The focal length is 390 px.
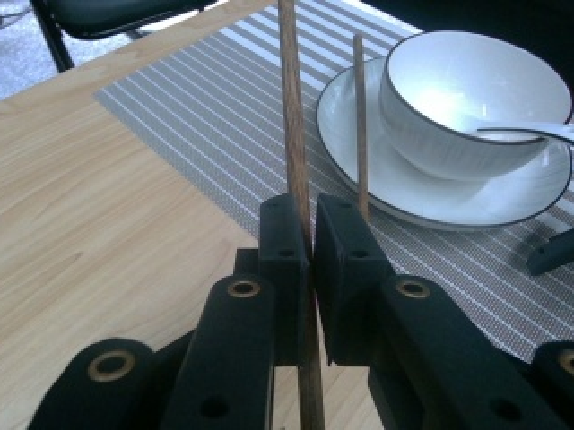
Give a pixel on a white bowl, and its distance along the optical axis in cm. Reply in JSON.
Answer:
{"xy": [463, 99], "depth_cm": 28.9}

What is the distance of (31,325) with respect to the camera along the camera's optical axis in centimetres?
21.5

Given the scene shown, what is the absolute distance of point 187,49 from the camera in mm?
384

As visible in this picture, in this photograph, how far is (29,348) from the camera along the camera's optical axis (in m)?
0.208

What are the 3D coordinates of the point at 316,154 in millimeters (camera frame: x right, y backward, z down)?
(23, -305, -47)

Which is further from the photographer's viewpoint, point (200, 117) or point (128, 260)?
point (200, 117)

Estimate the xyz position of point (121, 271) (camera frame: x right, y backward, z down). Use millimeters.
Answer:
(-104, -238, 35)

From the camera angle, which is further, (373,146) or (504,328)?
(373,146)

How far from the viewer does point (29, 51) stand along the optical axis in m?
1.363

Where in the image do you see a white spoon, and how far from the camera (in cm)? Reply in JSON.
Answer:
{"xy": [551, 135], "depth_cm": 21.1}

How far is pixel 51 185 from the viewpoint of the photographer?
276mm

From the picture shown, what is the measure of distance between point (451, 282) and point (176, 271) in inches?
6.73

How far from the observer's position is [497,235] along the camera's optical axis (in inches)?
10.60

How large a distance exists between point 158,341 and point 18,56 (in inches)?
61.89

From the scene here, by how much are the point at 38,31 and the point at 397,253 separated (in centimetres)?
173.1

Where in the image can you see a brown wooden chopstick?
(289,108)

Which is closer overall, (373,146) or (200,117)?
(373,146)

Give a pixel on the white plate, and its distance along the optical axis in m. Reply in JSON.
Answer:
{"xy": [443, 203], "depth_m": 0.272}

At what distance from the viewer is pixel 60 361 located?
20.5 centimetres

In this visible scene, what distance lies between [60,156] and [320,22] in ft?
0.981

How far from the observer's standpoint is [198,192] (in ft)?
0.910
